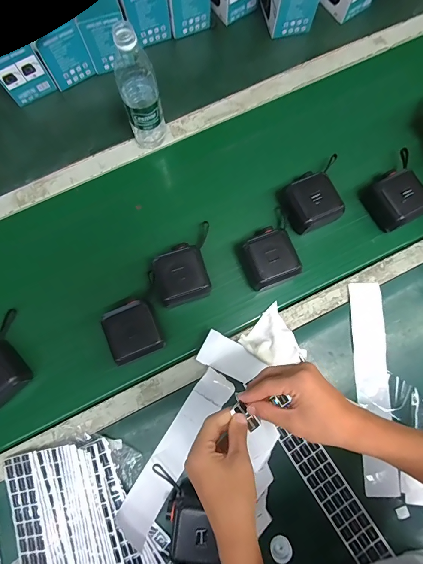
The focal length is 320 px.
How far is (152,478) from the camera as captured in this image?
1.713 ft

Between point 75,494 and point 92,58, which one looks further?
point 92,58

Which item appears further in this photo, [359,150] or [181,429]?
[359,150]

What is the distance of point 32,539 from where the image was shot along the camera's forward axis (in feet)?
1.63

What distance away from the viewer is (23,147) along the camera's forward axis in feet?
2.09

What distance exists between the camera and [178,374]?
1.810ft

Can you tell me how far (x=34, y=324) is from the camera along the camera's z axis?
705mm

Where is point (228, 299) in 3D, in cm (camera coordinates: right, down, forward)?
(3.6, 3.7, 65.3)

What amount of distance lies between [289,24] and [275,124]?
0.621ft

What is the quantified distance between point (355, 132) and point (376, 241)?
250mm

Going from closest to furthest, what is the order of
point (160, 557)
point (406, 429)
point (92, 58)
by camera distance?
point (406, 429)
point (160, 557)
point (92, 58)

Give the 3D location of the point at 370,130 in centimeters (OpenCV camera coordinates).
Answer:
(34.1, -32.6, 68.1)

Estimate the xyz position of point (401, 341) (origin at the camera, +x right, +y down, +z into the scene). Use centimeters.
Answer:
(33.8, 10.7, 56.4)

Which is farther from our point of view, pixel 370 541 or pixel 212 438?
pixel 370 541

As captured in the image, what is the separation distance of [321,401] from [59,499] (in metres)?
0.45

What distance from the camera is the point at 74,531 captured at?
19.36 inches

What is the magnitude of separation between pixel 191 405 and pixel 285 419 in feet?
0.76

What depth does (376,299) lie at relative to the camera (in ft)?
1.87

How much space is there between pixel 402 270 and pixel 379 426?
13.83 inches

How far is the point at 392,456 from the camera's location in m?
0.33

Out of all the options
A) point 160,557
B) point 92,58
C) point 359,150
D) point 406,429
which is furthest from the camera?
point 359,150

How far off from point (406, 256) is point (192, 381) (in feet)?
1.51

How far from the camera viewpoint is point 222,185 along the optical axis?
85.4 cm
